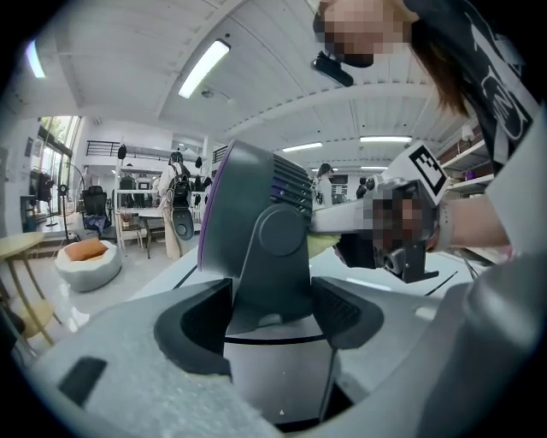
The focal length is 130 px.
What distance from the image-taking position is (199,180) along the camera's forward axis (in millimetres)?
2577

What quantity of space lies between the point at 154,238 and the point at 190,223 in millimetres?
1356

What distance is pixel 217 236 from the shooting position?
0.278 feet

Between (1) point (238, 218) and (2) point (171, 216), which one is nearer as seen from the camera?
(1) point (238, 218)

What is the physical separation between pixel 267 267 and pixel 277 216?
0.036 meters

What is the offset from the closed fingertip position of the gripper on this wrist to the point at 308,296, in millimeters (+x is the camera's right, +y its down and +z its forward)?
(25, 22, -3)

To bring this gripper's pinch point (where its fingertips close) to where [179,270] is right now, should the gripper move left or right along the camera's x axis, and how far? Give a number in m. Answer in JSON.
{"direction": "left", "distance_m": 0.175}

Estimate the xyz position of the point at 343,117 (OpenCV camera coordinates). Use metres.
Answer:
(1.610, -2.280, 2.331)

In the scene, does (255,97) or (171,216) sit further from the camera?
(255,97)

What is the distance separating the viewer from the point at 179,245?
5.624ft

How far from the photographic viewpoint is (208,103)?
2.001m

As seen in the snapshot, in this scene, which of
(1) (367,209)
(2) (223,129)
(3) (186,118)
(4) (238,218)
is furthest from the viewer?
(2) (223,129)

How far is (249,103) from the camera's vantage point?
2.168 m

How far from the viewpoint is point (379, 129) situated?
7.777 feet

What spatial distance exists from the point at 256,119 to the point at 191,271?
3447mm

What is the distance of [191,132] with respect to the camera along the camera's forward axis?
267.1 cm

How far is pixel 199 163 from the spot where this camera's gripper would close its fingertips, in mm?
3067

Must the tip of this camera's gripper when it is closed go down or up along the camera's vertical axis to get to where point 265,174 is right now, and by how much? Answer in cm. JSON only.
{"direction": "up", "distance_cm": 8.5}

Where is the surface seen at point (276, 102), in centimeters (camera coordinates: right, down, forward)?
(6.4, -231.5, 211.1)

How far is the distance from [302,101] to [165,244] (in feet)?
12.564

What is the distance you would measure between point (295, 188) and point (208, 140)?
4.016m

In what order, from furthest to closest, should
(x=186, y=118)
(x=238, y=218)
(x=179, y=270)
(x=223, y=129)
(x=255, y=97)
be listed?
(x=223, y=129), (x=186, y=118), (x=255, y=97), (x=179, y=270), (x=238, y=218)

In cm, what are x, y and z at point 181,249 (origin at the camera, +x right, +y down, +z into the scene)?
(-144.2, 52.1, 174.8)

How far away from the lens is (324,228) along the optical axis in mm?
124

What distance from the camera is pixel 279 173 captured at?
0.101m

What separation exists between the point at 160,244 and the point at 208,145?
270.1 centimetres

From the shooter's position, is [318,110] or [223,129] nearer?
[318,110]
